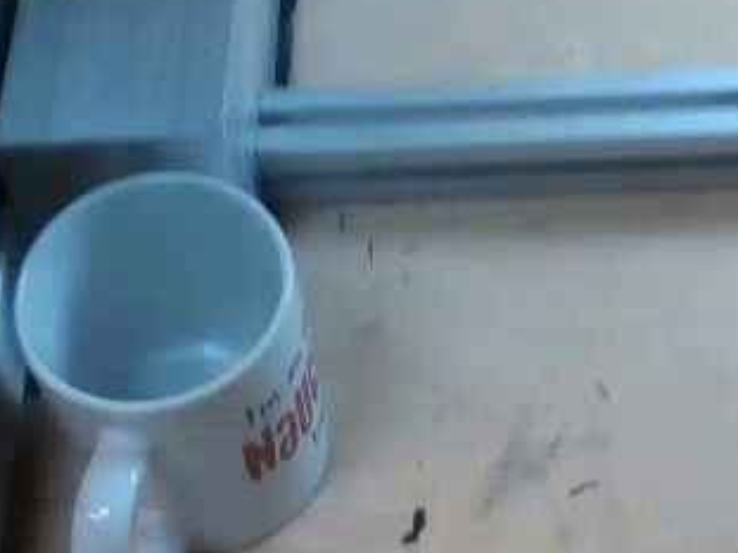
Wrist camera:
depth at point (214,100) (cm) = 46.8
deeper object, point (509,426) vs point (96,404) = point (509,426)
farther from camera (point (193,494) vs point (670,169)) = point (670,169)
less depth (point (88,141) vs point (214,392)) = point (214,392)
